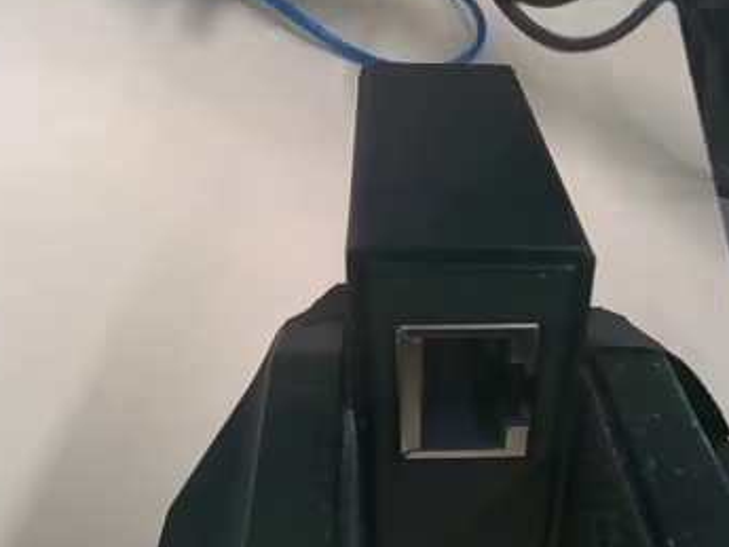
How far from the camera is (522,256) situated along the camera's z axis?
0.069 m

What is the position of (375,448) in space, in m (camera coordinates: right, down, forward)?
(0.001, 0.016, 0.076)

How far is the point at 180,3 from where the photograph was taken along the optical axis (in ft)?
1.244

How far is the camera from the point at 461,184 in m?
0.081

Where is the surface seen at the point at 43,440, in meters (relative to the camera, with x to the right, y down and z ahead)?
(-0.081, 0.042, 0.211)

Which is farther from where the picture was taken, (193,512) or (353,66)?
(353,66)

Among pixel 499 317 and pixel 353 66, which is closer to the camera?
pixel 499 317

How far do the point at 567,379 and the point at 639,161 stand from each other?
14.93 inches

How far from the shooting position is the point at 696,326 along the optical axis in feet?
1.150

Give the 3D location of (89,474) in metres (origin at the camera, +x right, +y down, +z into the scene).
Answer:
(-0.068, 0.050, 0.210)

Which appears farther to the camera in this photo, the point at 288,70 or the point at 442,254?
the point at 288,70

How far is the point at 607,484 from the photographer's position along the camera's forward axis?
67 mm

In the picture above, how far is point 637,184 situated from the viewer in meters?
0.409

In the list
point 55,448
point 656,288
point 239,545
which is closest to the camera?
point 239,545

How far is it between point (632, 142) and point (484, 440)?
1.289 feet

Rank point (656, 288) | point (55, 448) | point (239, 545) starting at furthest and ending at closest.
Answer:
1. point (656, 288)
2. point (55, 448)
3. point (239, 545)

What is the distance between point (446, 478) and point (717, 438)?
0.078ft

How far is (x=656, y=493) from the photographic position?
0.062 m

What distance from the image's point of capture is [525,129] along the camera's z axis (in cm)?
9.3

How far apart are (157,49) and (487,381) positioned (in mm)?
310

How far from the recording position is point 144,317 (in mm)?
247

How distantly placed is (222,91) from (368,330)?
0.954ft
